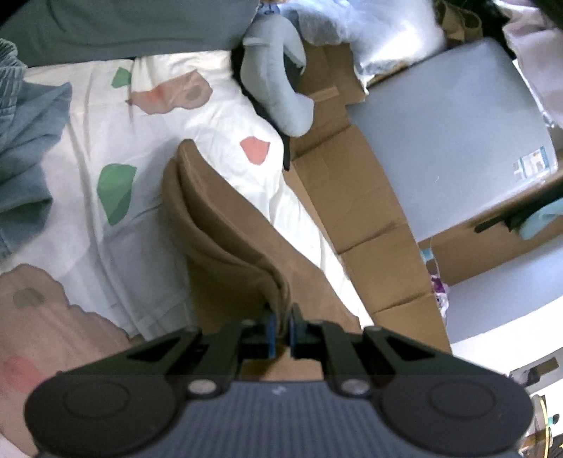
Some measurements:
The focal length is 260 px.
Q1. Determine whether the spot at pixel (401, 308) or the patterned sheet at pixel (87, 148) is closer to the camera.
A1. the patterned sheet at pixel (87, 148)

Q2. What's the camera depth reading for the spot at pixel (313, 146) in inches? Round it.
A2. 26 inches

Q3. Work out whether the spot at pixel (289, 132) or the spot at pixel (201, 338) is the more distant one.
A3. the spot at pixel (289, 132)

Q4. Is the spot at pixel (443, 278) or the spot at pixel (487, 216) the nearer one?
A4. the spot at pixel (487, 216)

Q5. How far away does the spot at pixel (155, 240) sit from the point where this was shot in inches? Round it.
A5. 11 inches

Q6. Between the patterned sheet at pixel (87, 148) and the spot at pixel (401, 308), what's the distance in inches? Round it.
A6. 30 inches

